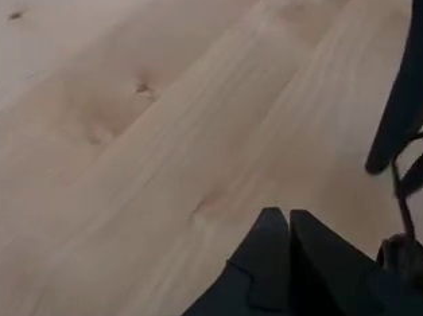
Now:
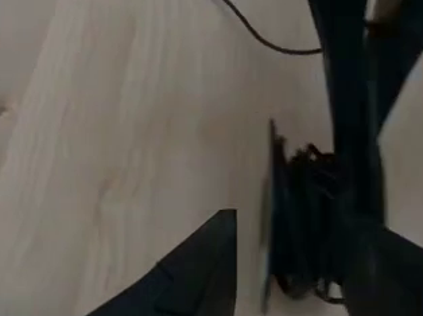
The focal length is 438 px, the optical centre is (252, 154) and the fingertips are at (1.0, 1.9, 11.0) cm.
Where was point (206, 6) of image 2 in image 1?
[365, 84]
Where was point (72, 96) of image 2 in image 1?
[211, 106]
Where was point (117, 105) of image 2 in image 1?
[249, 133]
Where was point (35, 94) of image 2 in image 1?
[179, 90]
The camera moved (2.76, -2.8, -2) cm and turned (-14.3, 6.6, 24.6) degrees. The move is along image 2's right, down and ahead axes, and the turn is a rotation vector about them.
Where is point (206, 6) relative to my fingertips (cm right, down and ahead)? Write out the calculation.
Same point in image 1: (365, 84)
Lens distortion: small
Without the rotation = (365, 84) rotated by (14.3, -6.6, -24.6) degrees = (255, -64)
Shift in y = -64 − 6 = -70 px
Pixels from centre = -64 − 154 = -218 px
Depth = (focal length × move down − pixels from centre × move ahead) ÷ shift = (438 × (-2.8) − (-218) × (-2)) ÷ (-70) = (-1226.4 − 436) ÷ (-70) = -1662.4 ÷ (-70) = 23.7 cm
Right of the camera = (x − centre x) × depth ÷ focal length = (206 − 252) × 23.7 ÷ 438 = -2.5 cm
Down from the camera = (y − centre y) × depth ÷ focal length = (6 − 154) × 23.7 ÷ 438 = -8.0 cm
Offset = (right, down, depth) − fingertips = (-2.5, -8.0, 23.7) − (1.0, 1.9, 11.0) = (-3.5, -9.9, 12.7) cm
Is that point where the fingertips would close? no
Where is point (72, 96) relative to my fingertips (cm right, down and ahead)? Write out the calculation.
Same point in image 1: (211, 106)
Lens distortion: small
Without the rotation = (211, 106) rotated by (14.3, -6.6, -24.6) degrees = (115, 26)
Shift in y = 26 − 96 = -70 px
Pixels from centre = 26 − 154 = -128 px
Depth = (focal length × move down − pixels from centre × move ahead) ÷ shift = (438 × (-2.8) − (-128) × (-2)) ÷ (-70) = (-1226.4 − 256) ÷ (-70) = -1482.4 ÷ (-70) = 21.2 cm
Right of the camera = (x − centre x) × depth ÷ focal length = (72 − 252) × 21.2 ÷ 438 = -8.7 cm
Down from the camera = (y − centre y) × depth ÷ focal length = (96 − 154) × 21.2 ÷ 438 = -2.8 cm
Offset = (right, down, depth) − fingertips = (-8.7, -2.8, 21.2) − (1.0, 1.9, 11.0) = (-9.7, -4.7, 10.2) cm
Is that point where the fingertips would close? no
